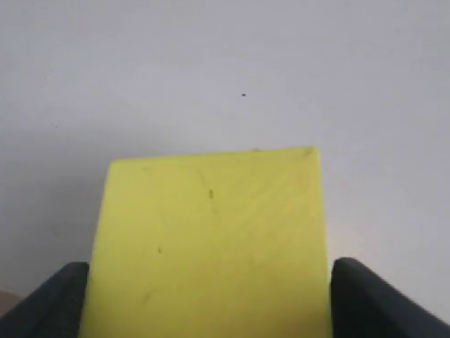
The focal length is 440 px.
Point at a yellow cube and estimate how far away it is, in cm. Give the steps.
Position in the image: (208, 297)
Edge pixels: (90, 274), (328, 274)
Apparent size = 328 - 90 = 238 px
Real size ≈ 5.3 cm
Distance = focal length · real size / apparent size = 440 · 5.3 / 238 = 9.8 cm
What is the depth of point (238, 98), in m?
0.206
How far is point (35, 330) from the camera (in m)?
0.085
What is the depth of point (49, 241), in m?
0.205
